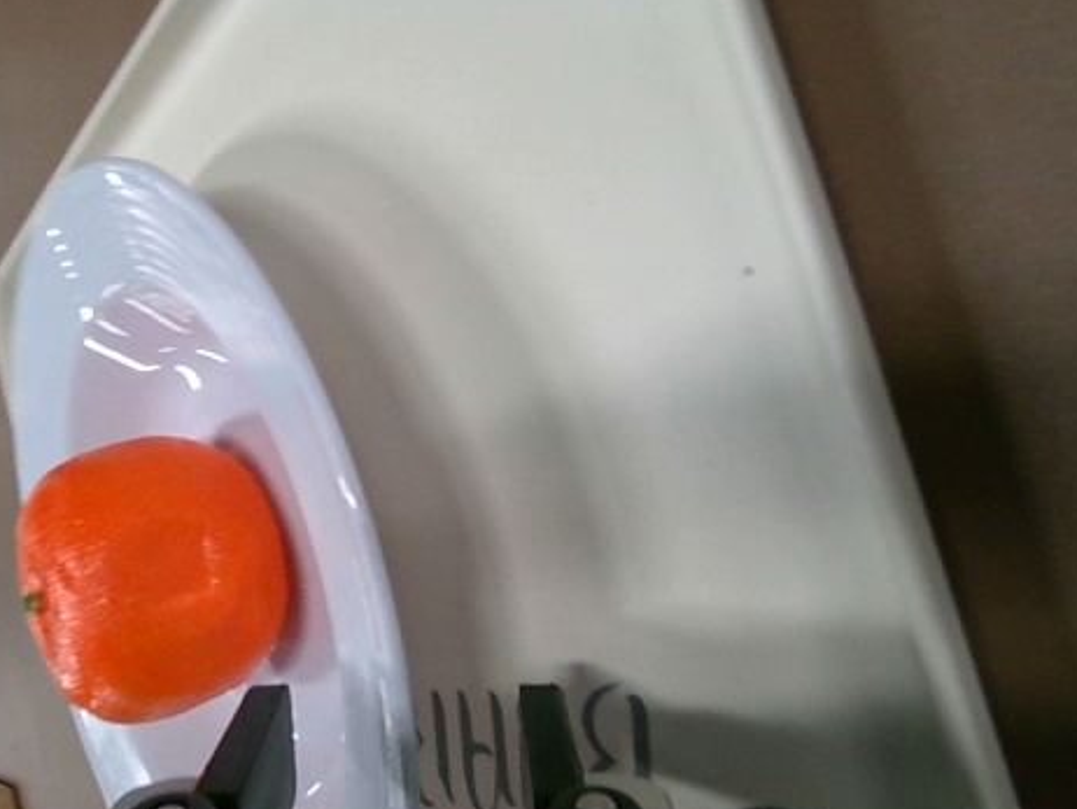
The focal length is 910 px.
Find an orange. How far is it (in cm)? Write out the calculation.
Position in the image: (148, 537)
Endpoints: (121, 444), (187, 707)
Size in the image = √((187 − 121)² + (707 − 444)²) = 271 px
True size ≈ 6.7 cm
Distance = focal length × true size / size in the image = 910 × 6.7 / 271 = 22.5 cm
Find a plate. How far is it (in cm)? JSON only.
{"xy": [155, 332], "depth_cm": 24.9}
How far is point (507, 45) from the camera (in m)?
0.157
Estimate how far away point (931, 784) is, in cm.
12.1
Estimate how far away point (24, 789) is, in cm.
60.3
